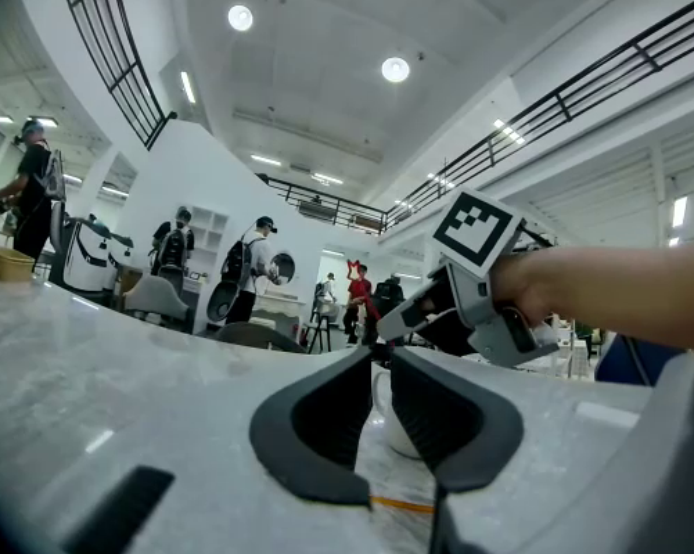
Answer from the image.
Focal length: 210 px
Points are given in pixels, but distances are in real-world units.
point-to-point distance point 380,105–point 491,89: 2.88m.
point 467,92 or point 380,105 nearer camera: Point 467,92.
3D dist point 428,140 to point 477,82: 2.10m.
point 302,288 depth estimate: 3.74m.
